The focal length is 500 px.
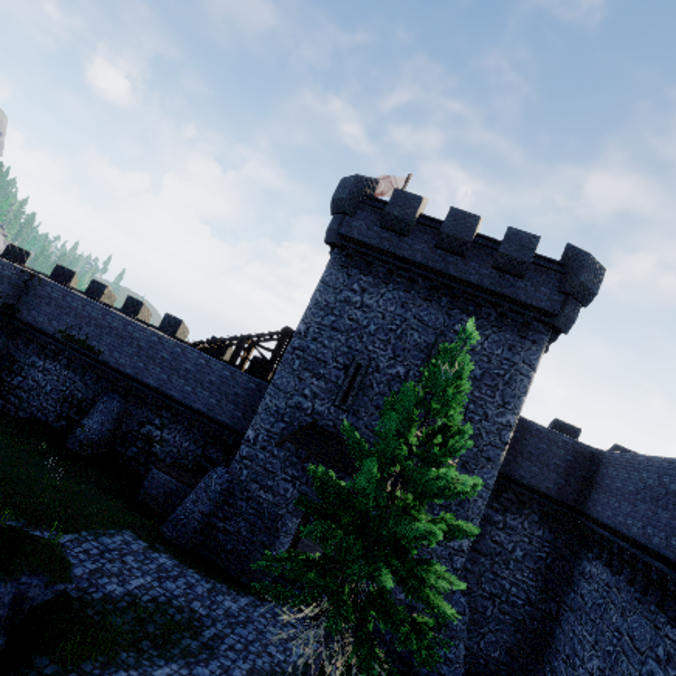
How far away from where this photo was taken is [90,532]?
17710mm

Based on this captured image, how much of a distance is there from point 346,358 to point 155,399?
11.3m

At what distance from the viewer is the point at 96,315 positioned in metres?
27.3

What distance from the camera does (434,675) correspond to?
17.9 m

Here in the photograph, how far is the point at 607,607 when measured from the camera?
16.1 m

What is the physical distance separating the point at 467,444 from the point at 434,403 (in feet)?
4.26

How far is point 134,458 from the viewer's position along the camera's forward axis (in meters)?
26.0

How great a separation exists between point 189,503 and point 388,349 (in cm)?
1012

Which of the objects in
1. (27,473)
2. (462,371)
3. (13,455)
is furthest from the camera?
(13,455)

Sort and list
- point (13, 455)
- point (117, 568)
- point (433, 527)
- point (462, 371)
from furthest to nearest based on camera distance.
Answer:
point (13, 455)
point (117, 568)
point (462, 371)
point (433, 527)

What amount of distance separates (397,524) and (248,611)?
379 inches

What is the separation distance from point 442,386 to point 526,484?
11788 mm

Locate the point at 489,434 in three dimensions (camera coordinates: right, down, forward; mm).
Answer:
(5929, 3728, 19503)

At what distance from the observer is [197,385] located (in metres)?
25.5

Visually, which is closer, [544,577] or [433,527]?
[433,527]

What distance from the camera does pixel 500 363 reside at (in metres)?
19.9

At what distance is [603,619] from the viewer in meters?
16.1

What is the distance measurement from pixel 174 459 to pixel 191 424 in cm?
192

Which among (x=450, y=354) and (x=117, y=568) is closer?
(x=450, y=354)

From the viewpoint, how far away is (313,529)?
10789 millimetres

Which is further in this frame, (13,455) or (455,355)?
(13,455)

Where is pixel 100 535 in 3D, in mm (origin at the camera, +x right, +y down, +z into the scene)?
(-8070, 6673, 17790)

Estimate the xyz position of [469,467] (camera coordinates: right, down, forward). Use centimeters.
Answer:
(510, 494, 1944)
